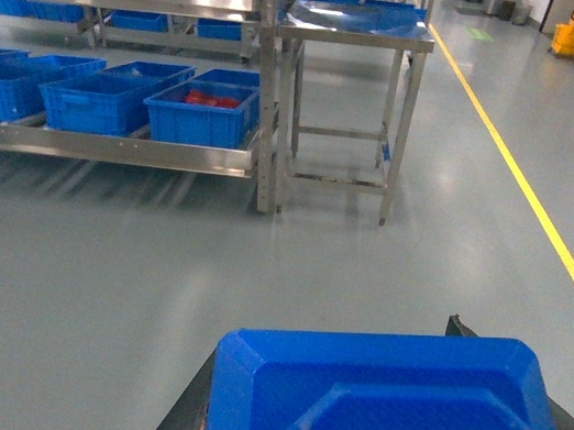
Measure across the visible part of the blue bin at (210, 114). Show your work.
True size ≈ 39.5 cm
Edges: (149, 108), (253, 119)
Apparent size = √((253 - 149)² + (119 - 108)²) = 105 px
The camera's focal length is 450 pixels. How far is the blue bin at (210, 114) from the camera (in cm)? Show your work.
Distance = focal length · true size / apparent size = 450 · 39.5 / 105 = 169.3 cm
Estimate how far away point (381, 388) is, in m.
0.061
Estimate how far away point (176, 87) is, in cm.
186.5
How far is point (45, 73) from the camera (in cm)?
193.7
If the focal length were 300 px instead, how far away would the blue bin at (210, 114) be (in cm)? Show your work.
Distance = focal length · true size / apparent size = 300 · 39.5 / 105 = 112.9 cm
